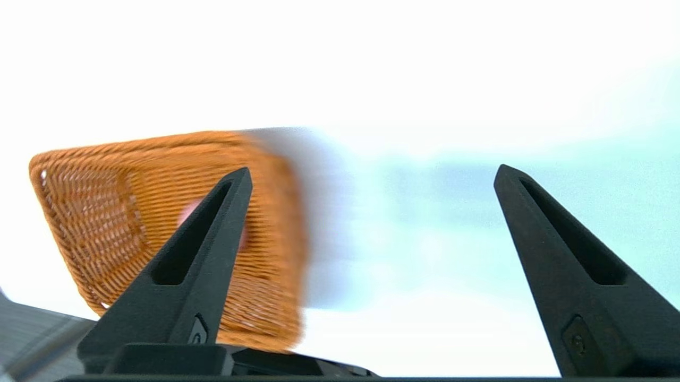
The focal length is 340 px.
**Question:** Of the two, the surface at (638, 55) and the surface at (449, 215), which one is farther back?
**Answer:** The surface at (449, 215)

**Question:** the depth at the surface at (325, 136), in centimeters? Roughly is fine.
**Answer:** About 34 centimeters

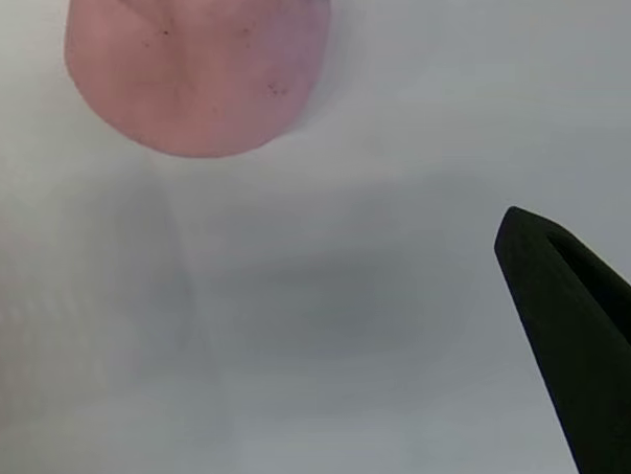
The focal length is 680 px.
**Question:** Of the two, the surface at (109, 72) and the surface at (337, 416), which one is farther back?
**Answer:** The surface at (337, 416)

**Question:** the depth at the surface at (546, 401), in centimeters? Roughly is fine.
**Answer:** About 27 centimeters

